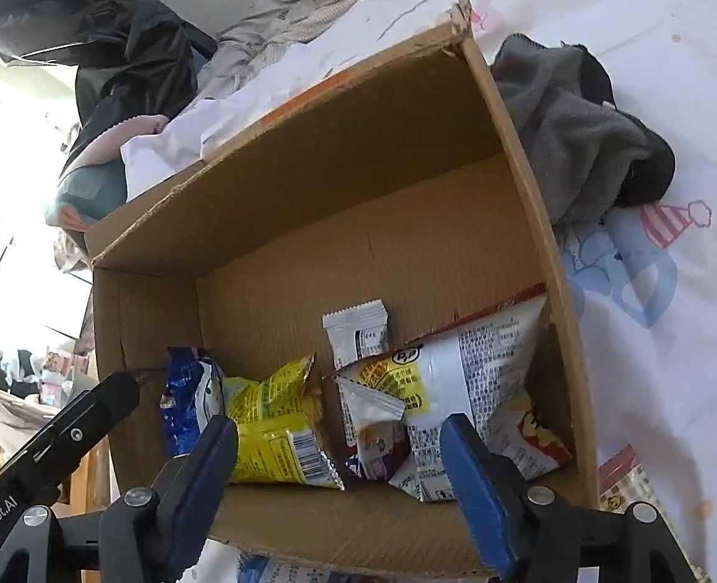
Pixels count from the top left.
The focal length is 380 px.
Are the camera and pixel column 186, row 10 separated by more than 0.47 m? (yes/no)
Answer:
Yes.
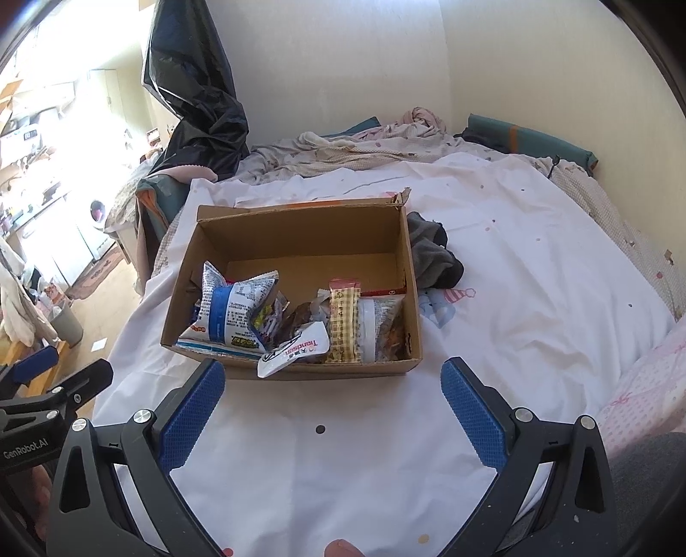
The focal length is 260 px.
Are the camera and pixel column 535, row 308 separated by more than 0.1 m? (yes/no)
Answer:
Yes.
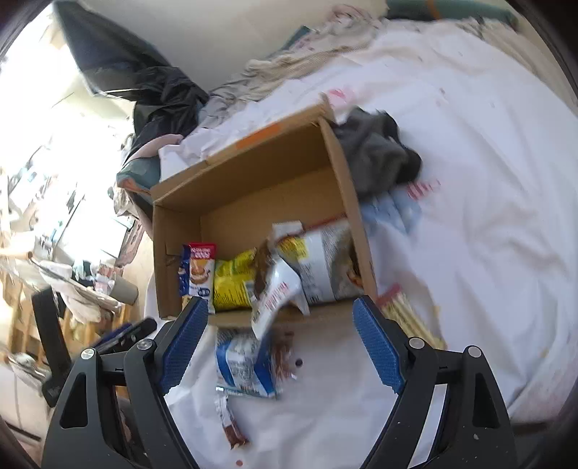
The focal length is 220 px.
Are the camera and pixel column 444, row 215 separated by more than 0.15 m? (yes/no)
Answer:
Yes.
